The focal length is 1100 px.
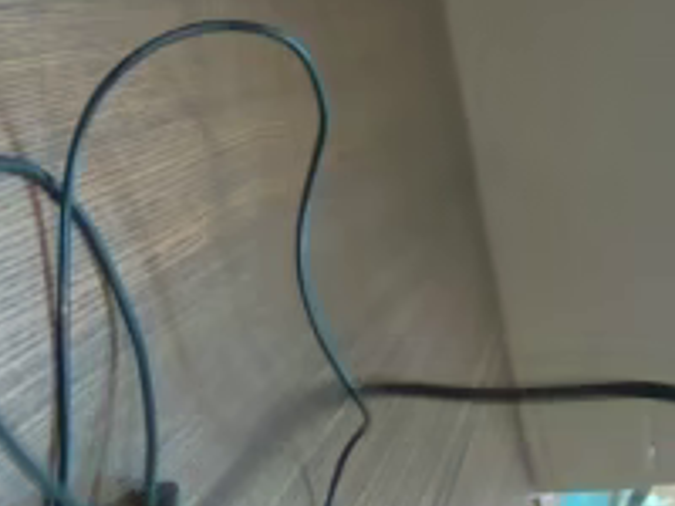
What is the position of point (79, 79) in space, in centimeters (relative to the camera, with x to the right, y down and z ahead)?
(-8.7, -5.8, 35.6)

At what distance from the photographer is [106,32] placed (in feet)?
1.240

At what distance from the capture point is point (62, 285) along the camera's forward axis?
13.07 inches

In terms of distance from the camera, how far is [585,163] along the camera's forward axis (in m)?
0.950

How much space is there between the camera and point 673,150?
0.932 metres

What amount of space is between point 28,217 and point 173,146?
10.7cm

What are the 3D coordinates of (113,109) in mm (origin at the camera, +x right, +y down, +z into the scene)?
(-79, -50, 377)

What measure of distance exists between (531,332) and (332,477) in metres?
0.490

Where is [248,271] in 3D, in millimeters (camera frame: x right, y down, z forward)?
(-40, 8, 472)

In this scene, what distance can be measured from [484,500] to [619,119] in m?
0.332

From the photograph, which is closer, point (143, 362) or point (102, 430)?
point (102, 430)

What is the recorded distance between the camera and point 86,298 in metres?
0.345

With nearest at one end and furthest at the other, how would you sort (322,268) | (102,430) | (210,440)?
(102,430), (210,440), (322,268)

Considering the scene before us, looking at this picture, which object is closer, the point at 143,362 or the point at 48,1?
the point at 48,1

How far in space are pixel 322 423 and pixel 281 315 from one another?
64mm

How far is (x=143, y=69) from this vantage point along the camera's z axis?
0.403 meters

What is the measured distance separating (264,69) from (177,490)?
8.71 inches

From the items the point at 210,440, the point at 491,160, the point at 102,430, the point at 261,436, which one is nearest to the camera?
the point at 102,430

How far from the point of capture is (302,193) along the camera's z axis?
54.9 cm

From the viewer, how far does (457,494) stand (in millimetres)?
772

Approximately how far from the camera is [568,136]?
37.32 inches

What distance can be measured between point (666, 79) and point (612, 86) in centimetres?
4.2
